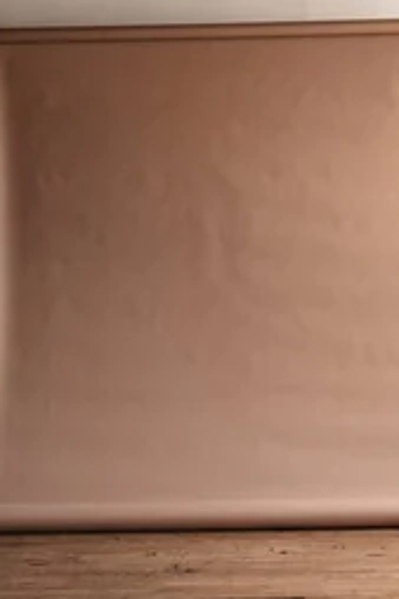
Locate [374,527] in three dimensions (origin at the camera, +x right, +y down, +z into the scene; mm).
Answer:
(828, 1078, 5918)

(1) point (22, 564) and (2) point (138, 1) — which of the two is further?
(2) point (138, 1)

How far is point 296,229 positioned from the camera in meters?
6.20

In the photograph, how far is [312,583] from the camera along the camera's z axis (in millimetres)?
4962

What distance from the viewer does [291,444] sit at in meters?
6.12

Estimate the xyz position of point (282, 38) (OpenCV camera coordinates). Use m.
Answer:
(0.41, -1.31, 6.18)

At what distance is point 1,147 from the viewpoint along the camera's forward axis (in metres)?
6.26

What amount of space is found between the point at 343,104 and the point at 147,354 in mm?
1584

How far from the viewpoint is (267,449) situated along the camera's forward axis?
6117 mm

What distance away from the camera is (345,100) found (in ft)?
20.3

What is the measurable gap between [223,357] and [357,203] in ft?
3.34

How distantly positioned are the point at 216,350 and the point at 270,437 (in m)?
0.50

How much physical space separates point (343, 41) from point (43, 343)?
6.96ft

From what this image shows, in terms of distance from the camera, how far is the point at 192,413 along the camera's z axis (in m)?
6.15

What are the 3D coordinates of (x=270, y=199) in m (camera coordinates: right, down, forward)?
(0.35, -0.50, 6.20)

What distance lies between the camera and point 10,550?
562cm

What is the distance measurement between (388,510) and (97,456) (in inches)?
56.1

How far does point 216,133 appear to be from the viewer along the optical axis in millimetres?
6213

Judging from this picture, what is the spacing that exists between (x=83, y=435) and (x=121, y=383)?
31 cm
